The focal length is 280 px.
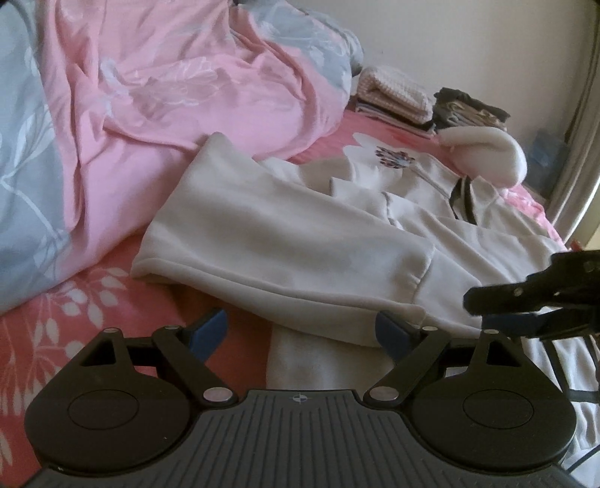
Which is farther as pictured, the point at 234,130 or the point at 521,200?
the point at 521,200

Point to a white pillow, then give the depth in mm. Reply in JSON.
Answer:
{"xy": [488, 154], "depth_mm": 453}

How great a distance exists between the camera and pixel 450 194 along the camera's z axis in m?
0.377

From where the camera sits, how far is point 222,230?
201 mm

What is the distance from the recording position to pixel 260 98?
349 mm

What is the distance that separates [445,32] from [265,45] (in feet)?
4.758

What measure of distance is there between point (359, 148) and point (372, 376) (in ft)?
1.370

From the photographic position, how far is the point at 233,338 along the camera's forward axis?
0.171 metres

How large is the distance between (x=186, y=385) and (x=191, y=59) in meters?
0.377

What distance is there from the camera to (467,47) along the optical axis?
43.79 inches

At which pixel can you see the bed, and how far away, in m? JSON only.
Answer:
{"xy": [94, 308], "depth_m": 0.154}

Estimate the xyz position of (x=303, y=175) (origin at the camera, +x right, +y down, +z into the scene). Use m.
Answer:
(0.005, -0.087, 0.334)

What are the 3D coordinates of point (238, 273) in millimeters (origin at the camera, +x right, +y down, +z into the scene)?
(-39, 17, 181)

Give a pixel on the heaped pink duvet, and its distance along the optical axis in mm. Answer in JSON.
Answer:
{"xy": [150, 94], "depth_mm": 242}

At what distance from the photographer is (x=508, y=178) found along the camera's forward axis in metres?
0.423

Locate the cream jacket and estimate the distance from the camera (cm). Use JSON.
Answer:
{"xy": [285, 240], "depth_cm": 20.1}

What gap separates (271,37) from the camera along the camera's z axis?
16.90 inches

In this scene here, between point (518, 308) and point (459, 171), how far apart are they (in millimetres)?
495

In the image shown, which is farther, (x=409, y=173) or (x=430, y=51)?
(x=430, y=51)

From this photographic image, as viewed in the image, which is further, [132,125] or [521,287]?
[132,125]

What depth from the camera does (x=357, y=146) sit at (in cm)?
49.3
